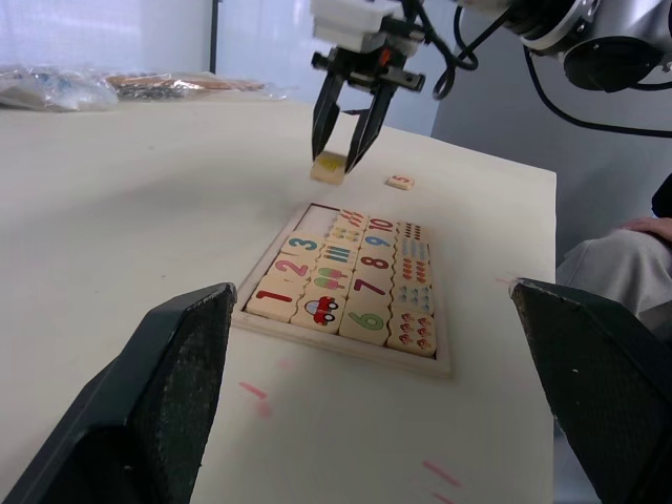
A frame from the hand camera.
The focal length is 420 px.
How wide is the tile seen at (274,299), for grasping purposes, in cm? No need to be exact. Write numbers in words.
Three centimetres.

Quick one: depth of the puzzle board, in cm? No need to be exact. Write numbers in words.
Twenty-nine centimetres.

